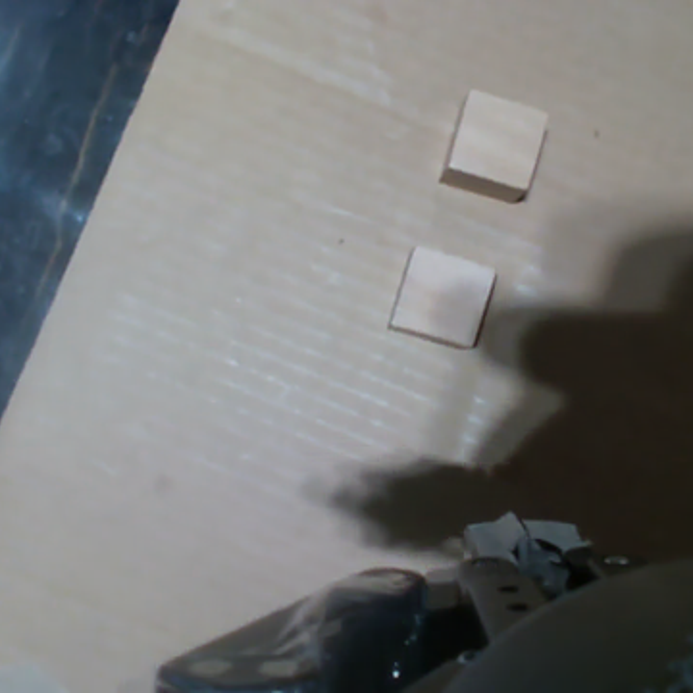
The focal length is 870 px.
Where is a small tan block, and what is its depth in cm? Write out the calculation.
Pixel: (499, 131)
Endpoints: (483, 192), (509, 100)
Size in pixels = sqrt((509 - 483)**2 + (192 - 100)**2) = 96 px
Actual size ~ 3.5 cm
Distance = focal length * actual size / size in pixels = 870 * 3.5 / 96 = 31.7 cm
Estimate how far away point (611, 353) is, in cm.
35.1
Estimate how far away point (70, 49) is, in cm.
34.9
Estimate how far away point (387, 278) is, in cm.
34.9
